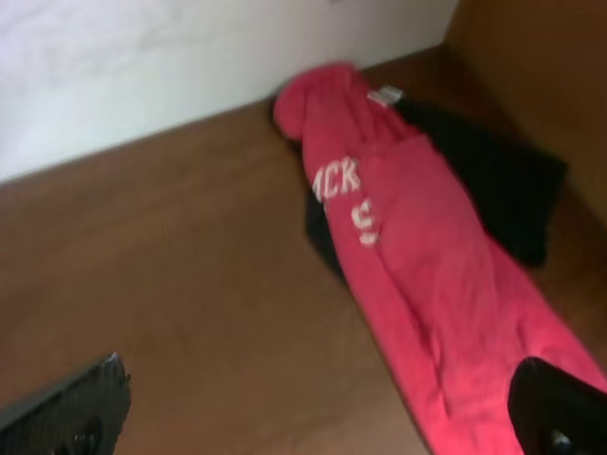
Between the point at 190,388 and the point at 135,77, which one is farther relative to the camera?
the point at 135,77

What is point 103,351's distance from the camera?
0.434 meters

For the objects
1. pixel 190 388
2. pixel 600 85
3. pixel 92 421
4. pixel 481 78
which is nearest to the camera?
pixel 92 421

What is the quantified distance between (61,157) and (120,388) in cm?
52.4

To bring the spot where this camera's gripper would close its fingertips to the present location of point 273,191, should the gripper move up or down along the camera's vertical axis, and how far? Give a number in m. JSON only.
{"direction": "up", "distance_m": 0.081}

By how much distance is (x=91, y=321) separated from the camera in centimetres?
44.7

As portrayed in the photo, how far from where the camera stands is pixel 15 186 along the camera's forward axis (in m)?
0.517

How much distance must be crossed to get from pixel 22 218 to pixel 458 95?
0.617 metres

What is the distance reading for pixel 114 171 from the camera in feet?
1.747

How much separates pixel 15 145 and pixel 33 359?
0.245m

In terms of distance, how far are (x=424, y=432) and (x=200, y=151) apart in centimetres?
42.8

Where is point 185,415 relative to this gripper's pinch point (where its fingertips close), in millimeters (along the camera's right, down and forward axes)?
(-120, 152, 316)

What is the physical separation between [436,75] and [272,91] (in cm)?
26.2

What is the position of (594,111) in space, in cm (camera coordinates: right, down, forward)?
(35.6, -14.1, 48.4)

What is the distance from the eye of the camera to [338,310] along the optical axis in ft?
1.522

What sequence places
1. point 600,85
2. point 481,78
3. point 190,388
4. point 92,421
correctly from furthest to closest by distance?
point 481,78 > point 600,85 > point 190,388 > point 92,421

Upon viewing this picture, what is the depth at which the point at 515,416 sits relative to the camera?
0.301 ft

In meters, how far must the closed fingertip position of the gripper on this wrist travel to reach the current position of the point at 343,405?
0.359

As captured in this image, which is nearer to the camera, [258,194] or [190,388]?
[190,388]

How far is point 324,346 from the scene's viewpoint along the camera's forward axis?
1.460ft

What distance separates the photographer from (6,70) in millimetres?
409

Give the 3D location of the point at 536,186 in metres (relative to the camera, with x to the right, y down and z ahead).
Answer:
(0.314, -0.055, 0.538)

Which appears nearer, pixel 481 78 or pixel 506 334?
pixel 506 334

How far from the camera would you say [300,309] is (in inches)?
18.21

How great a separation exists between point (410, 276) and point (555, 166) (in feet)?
0.915

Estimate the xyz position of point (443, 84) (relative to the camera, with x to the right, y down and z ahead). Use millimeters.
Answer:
(218, -224, 629)

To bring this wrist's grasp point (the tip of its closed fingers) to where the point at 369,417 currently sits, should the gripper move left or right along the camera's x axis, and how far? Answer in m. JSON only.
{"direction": "right", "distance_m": 0.065}
